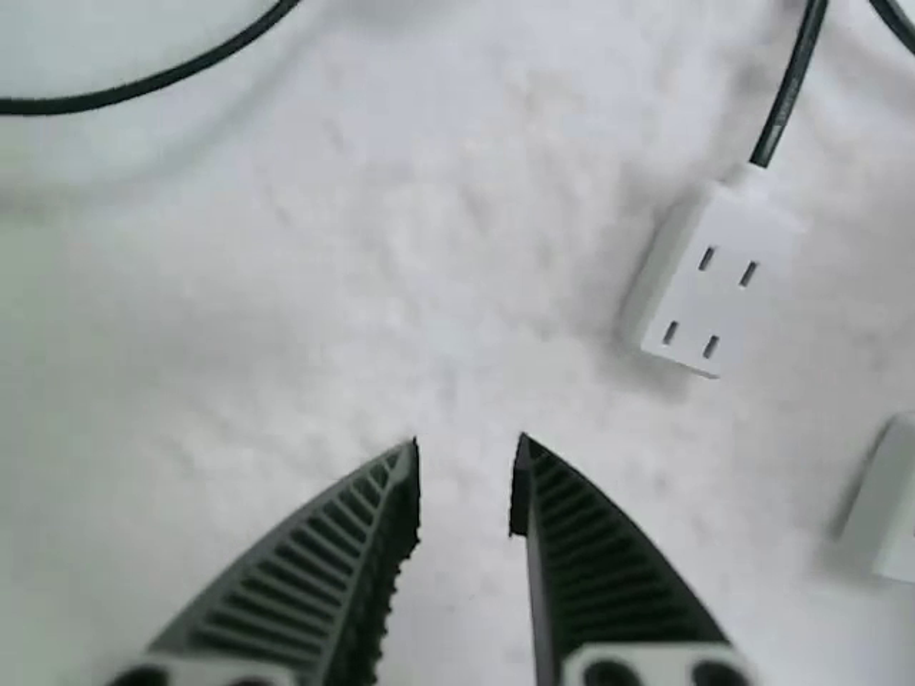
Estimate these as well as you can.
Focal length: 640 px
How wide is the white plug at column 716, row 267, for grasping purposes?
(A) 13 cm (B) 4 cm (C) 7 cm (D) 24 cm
B

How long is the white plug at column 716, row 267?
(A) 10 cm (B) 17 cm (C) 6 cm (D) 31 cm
C

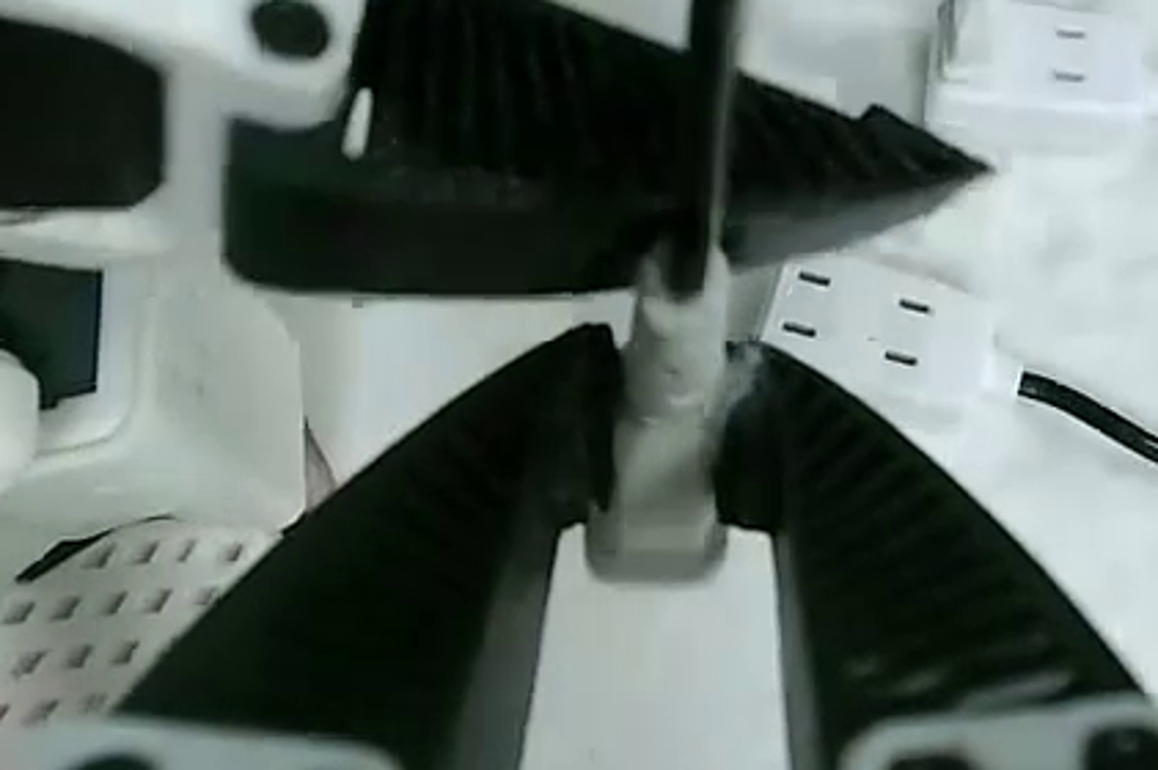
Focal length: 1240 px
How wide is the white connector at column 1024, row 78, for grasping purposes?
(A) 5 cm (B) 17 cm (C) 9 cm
A

